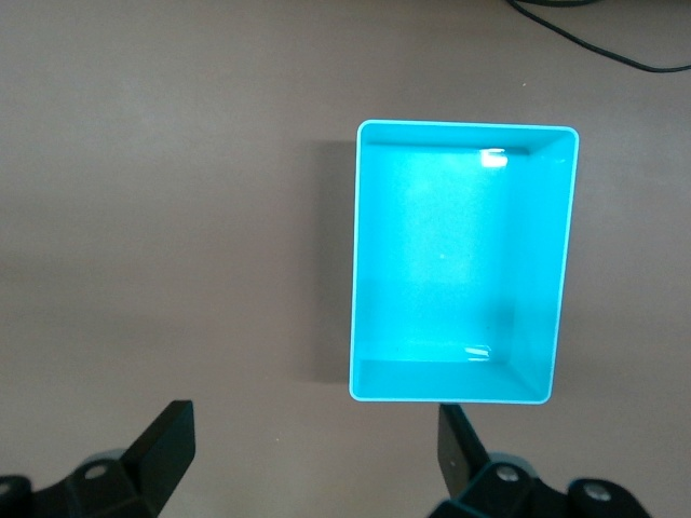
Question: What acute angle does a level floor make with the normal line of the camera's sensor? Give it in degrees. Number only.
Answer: 80

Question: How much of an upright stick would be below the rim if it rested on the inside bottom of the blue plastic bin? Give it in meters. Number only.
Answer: 0.096

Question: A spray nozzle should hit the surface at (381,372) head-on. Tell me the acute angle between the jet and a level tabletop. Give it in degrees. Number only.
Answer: 2

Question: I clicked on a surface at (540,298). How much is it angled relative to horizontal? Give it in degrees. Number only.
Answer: 84

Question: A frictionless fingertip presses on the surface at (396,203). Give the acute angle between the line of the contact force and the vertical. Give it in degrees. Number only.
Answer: 0

